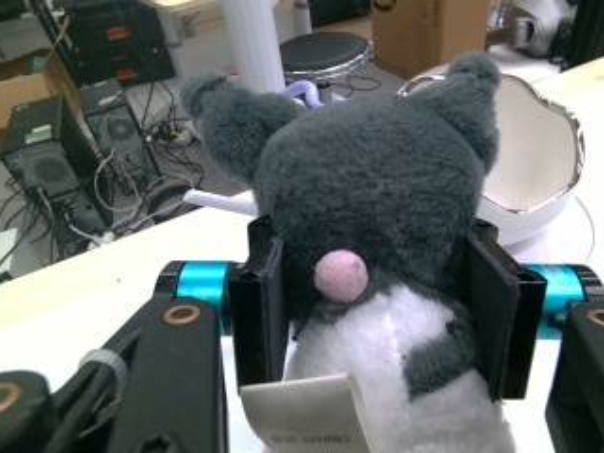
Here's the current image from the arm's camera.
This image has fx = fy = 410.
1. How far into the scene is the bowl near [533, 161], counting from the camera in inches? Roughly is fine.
11 inches
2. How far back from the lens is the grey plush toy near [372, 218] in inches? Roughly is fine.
3 inches
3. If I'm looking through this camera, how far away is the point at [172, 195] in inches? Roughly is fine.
60 inches
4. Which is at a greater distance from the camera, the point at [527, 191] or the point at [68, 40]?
The point at [68, 40]
